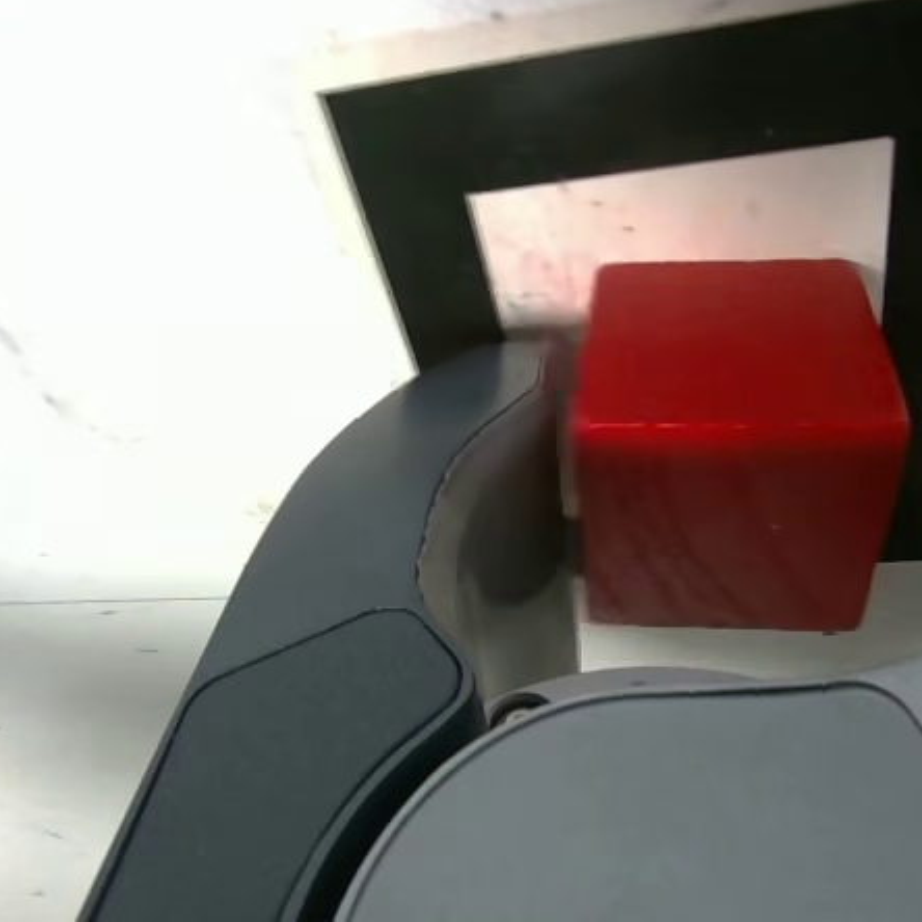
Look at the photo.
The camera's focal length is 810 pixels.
The red cube width? 3.9 cm
